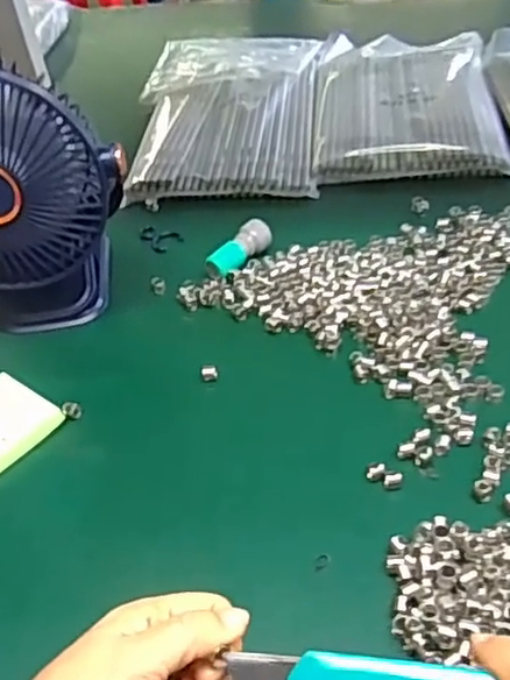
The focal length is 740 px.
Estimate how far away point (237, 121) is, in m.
0.759
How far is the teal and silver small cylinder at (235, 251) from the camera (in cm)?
59.6
